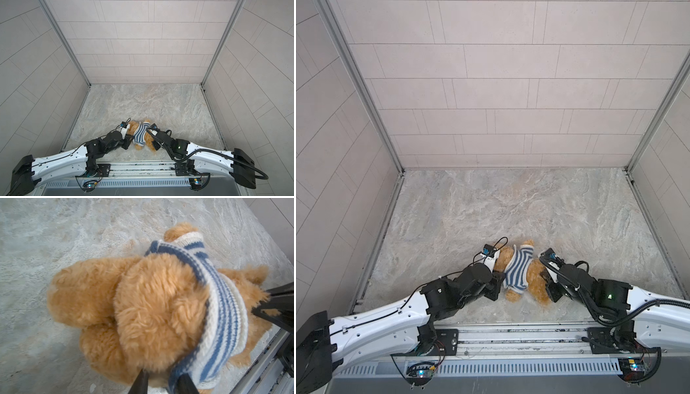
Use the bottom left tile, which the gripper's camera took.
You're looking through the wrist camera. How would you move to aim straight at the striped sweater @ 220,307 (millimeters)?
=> right by 43 mm; up by 45 mm
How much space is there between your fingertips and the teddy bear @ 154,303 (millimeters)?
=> ~50 mm
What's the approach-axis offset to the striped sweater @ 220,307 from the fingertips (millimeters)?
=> ~16 mm
